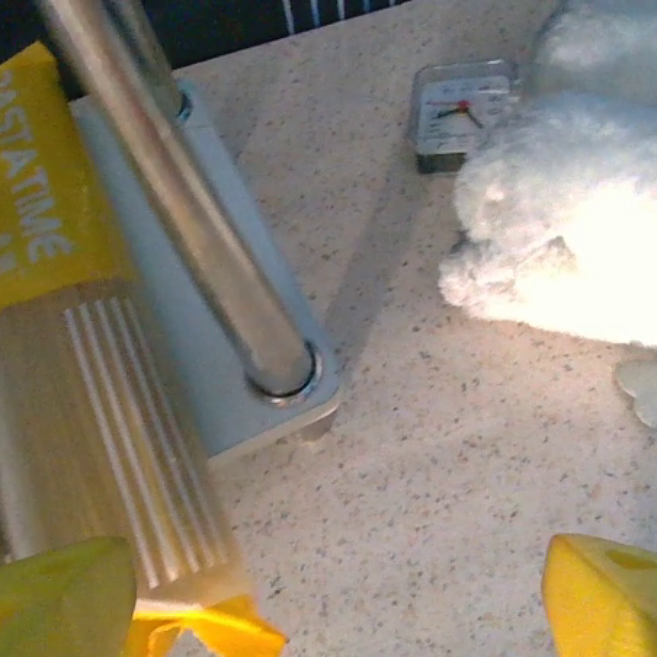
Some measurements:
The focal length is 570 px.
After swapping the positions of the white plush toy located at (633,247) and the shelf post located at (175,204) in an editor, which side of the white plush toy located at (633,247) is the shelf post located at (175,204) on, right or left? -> right
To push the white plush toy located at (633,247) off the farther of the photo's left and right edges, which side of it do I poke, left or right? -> right
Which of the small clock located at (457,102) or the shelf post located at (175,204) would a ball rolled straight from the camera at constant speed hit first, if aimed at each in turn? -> the shelf post
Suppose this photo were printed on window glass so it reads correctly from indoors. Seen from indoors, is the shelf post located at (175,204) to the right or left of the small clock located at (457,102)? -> left
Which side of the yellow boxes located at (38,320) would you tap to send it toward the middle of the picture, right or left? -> left
